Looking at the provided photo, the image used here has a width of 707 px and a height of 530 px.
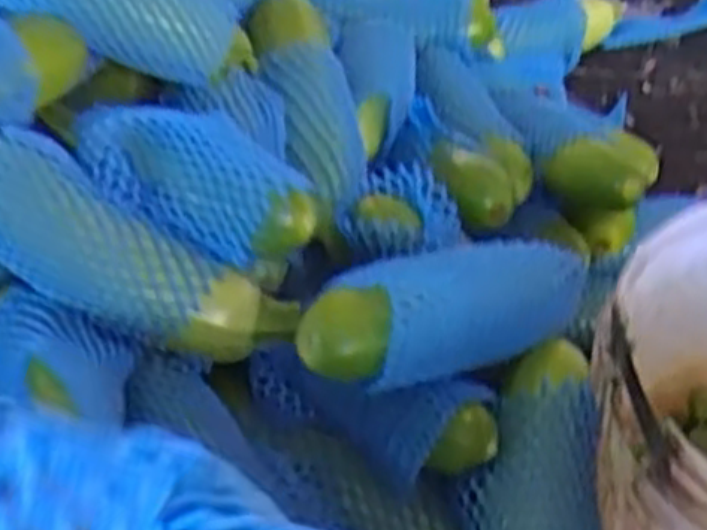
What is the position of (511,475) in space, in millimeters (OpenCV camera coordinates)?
(87, 115, 594)

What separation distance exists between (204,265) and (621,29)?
80.8 cm

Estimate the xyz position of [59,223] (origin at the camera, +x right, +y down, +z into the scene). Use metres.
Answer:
(-0.162, -0.023, 0.596)

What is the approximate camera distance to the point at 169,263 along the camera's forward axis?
23.51 inches

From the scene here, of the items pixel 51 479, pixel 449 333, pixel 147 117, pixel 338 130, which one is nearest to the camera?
pixel 51 479

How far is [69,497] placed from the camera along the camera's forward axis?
0.160 m

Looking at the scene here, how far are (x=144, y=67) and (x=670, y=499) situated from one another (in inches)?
16.73

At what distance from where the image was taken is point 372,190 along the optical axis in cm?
68.7

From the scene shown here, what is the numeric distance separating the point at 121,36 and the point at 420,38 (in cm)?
34.8

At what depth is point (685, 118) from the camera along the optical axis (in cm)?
113.6

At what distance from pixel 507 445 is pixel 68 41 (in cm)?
35.1

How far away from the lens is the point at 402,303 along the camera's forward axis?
55.6 centimetres

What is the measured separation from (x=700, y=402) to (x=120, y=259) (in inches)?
14.56

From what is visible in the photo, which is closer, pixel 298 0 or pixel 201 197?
pixel 201 197

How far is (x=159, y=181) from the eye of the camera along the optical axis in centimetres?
60.5

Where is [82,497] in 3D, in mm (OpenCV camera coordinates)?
(-41, 35, 161)

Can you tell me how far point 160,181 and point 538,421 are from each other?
24.8 centimetres

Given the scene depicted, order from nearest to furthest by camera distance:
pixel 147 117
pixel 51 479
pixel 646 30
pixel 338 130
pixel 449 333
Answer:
pixel 51 479 → pixel 449 333 → pixel 147 117 → pixel 338 130 → pixel 646 30

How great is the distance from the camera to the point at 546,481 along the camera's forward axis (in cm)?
59.0

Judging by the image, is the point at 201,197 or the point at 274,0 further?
the point at 274,0

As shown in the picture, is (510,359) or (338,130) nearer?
(510,359)

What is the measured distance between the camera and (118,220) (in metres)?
0.608

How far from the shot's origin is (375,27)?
92.1 cm
